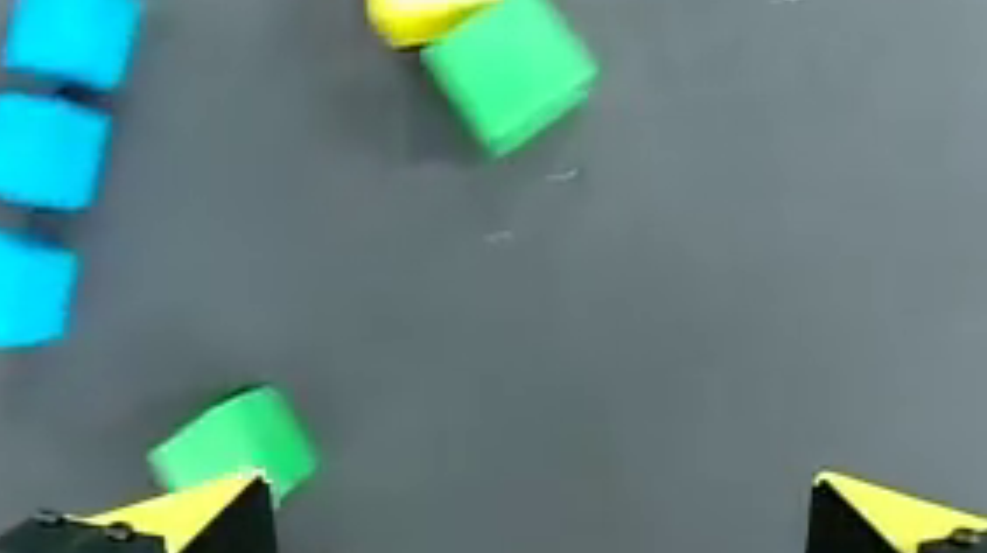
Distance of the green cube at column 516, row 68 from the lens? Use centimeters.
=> 18.1
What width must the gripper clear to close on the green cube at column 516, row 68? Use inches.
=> 1.4
